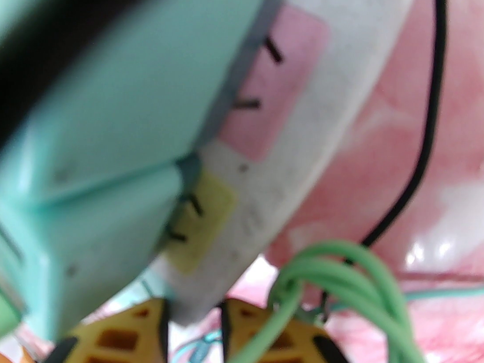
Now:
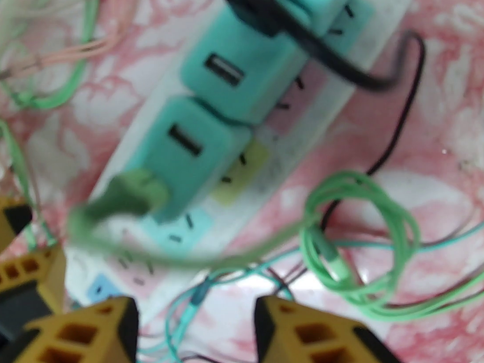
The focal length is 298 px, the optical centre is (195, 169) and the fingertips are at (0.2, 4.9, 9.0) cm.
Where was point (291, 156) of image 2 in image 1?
[278, 198]
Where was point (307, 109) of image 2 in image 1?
[296, 104]
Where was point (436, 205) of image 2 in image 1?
out of view
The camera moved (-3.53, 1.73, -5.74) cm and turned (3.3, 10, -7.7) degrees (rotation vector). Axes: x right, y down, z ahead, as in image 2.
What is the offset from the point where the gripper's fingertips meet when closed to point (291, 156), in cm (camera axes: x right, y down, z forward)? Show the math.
In image 1: (278, 198)
Lens distortion: small
Corrected for the turn = (278, 198) rotated by (-3.3, -10, 7.7) degrees = (219, 221)
Disparity in x = 219 - 291 = -72 px
Pixels from centre = 219 - 195 = 24 px
Depth = (focal length * move right - pixels from centre * move ahead) / disparity = (298 * (-3.53) - 24 * (-5.74)) / (-72) = (-1051.94 - (-137.76)) / (-72) = -914.18 / (-72) = 12.7 cm
Right of the camera ~ 4.3 cm
Down from the camera ~ -0.6 cm
Offset = (right, down, depth) - fingertips = (4.3, -0.6, 12.7) - (0.2, 4.9, 9.0) = (4.1, -5.5, 3.7) cm
Between the fingers? no
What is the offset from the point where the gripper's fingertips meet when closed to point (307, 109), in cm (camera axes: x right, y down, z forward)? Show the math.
In image 1: (296, 104)
Lens distortion: small
Corrected for the turn = (296, 104) rotated by (-3.3, -10, 7.7) degrees = (246, 134)
Disparity in x = 246 - 307 = -61 px
Pixels from centre = 246 - 195 = 51 px
Depth = (focal length * move right - pixels from centre * move ahead) / disparity = (298 * (-3.53) - 51 * (-5.74)) / (-61) = (-1051.94 - (-292.74)) / (-61) = -759.2 / (-61) = 12.4 cm
Right of the camera ~ 5.0 cm
Down from the camera ~ -2.7 cm
Offset = (right, down, depth) - fingertips = (5.0, -2.7, 12.4) - (0.2, 4.9, 9.0) = (4.8, -7.6, 3.4) cm
Between the fingers? no
